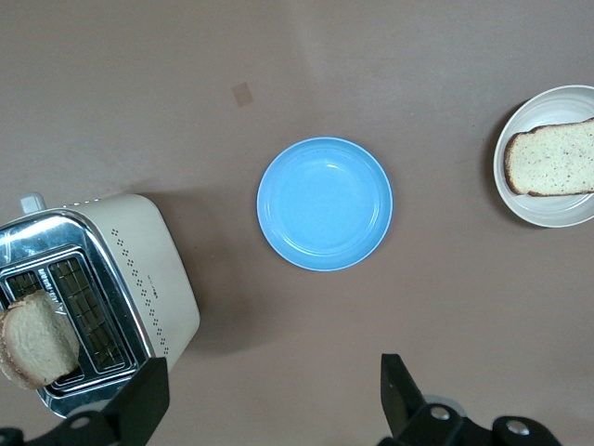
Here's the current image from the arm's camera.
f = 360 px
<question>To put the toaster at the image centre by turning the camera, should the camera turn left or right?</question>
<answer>Left.</answer>
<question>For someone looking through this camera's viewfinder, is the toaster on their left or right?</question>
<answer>Left.</answer>
